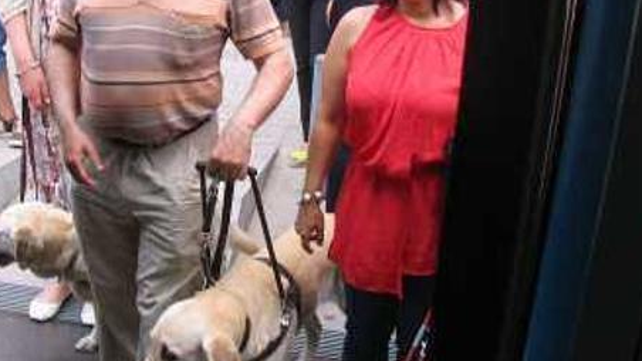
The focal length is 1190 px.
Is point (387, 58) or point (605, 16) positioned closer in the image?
point (605, 16)

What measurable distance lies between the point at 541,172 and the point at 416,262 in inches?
67.8

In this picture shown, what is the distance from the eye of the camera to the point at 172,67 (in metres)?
3.13

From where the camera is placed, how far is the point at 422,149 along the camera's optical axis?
295 centimetres

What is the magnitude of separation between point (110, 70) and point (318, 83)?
0.65 m

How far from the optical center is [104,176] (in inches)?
128

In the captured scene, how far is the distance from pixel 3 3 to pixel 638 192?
3.16m

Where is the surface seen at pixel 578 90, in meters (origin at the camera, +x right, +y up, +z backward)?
(0.27, 0.09, -1.25)

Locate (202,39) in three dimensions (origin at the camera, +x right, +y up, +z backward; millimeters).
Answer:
(-313, 374, -3123)

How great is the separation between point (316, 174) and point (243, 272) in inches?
14.0

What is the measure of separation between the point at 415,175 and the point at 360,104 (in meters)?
0.22

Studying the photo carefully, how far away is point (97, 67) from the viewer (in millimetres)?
3130

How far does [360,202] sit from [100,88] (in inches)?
29.6

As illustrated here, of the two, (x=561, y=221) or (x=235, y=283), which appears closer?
(x=561, y=221)

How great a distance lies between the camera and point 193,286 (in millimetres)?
3345

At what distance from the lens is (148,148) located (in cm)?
321

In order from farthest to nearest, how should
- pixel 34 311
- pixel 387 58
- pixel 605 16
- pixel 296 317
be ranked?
pixel 34 311
pixel 296 317
pixel 387 58
pixel 605 16

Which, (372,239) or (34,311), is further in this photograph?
(34,311)

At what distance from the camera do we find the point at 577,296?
1313 mm

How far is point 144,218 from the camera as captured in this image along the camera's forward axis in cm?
327

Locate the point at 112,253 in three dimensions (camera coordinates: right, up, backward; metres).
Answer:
(-0.60, -0.21, -3.43)

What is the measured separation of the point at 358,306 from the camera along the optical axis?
328 cm

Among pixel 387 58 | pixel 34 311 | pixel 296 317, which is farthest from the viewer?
pixel 34 311
